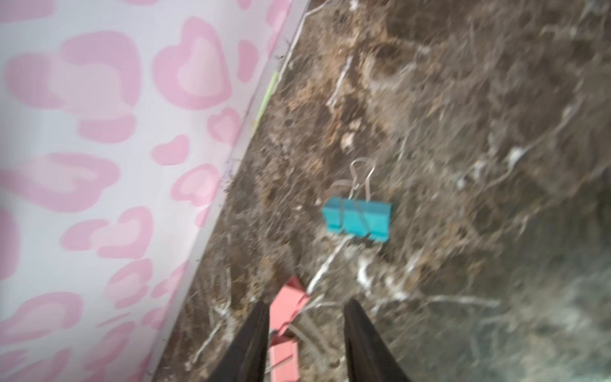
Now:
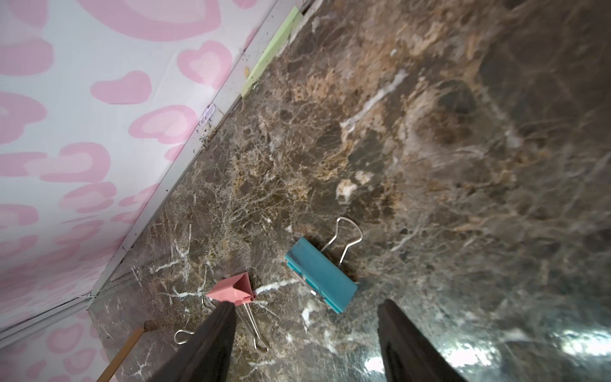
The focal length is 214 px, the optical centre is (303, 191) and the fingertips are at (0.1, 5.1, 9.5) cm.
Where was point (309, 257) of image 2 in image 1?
[343, 207]
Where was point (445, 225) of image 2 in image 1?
[421, 116]
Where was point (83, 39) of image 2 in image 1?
[153, 112]
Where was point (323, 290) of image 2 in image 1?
[366, 226]
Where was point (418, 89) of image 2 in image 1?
[362, 59]
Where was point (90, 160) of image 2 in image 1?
[139, 228]
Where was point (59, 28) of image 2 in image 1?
[142, 106]
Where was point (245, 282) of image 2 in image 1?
[295, 282]
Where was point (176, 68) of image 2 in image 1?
[206, 130]
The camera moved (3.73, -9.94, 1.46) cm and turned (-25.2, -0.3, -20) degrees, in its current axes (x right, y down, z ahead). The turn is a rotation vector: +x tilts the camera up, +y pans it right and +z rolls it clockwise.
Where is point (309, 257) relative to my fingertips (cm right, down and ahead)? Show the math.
Match in image 1: (343, 207)
Lens distortion: small
Corrected for the turn = (343, 207) rotated by (25.2, 0.3, 20) degrees = (355, 125)
Parallax in y = 125 - 257 = -132 px
Pixels from centre = 125 - 191 = -66 px
Depth = (focal length · move down - pixels from centre · move ahead) / parallax = (214 · (-9.94) - (-66) · 1.46) / (-132) = (-2127.16 - (-96.36)) / (-132) = -2030.8 / (-132) = 15.4 cm
Right of the camera ≈ 0.5 cm
Down from the camera ≈ 4.4 cm
From the fingertips = (right, down, depth) - fingertips = (0.5, 4.4, 15.4) - (0.1, 5.1, 9.5) = (0.4, -0.7, 5.9) cm
Between the fingers? no
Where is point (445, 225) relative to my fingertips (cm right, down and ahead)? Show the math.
Match in image 1: (421, 116)
Lens distortion: small
Corrected for the turn = (421, 116) rotated by (25.2, 0.3, 20) degrees = (495, 49)
Parallax in y = 49 - 225 = -176 px
Pixels from centre = 49 - 191 = -142 px
Depth = (focal length · move down - pixels from centre · move ahead) / parallax = (214 · (-9.94) - (-142) · 1.46) / (-176) = (-2127.16 - (-207.32)) / (-176) = -1919.84 / (-176) = 10.9 cm
Right of the camera = (x - centre x) · depth / focal length = (445 - 303) · 10.9 / 214 = 7.2 cm
Down from the camera = (y - centre y) · depth / focal length = (225 - 191) · 10.9 / 214 = 1.7 cm
From the fingertips = (right, down, depth) - fingertips = (7.2, 1.7, 10.9) - (0.1, 5.1, 9.5) = (7.1, -3.4, 1.4) cm
Between the fingers? no
